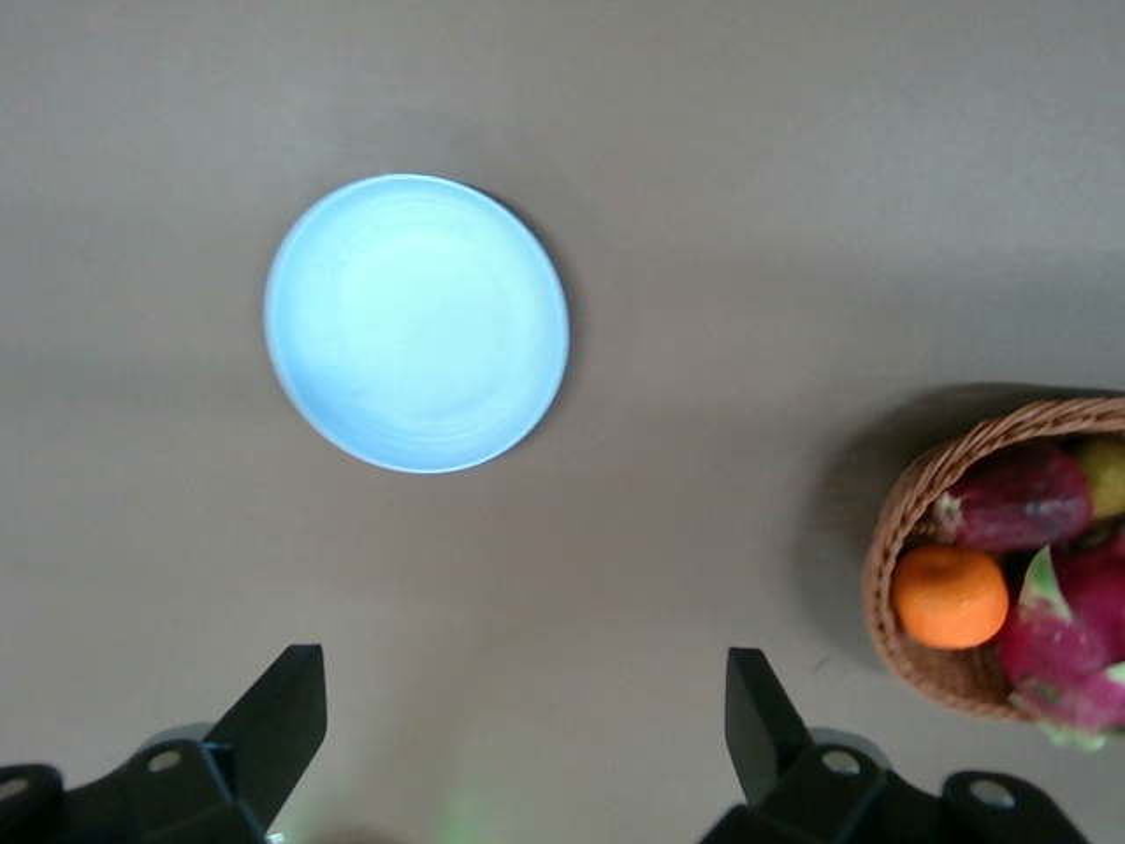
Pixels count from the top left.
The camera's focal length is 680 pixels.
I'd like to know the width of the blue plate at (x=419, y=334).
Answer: about 200 millimetres
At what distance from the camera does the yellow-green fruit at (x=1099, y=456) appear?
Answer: about 427 millimetres
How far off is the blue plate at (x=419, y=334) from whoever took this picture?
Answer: about 470 millimetres
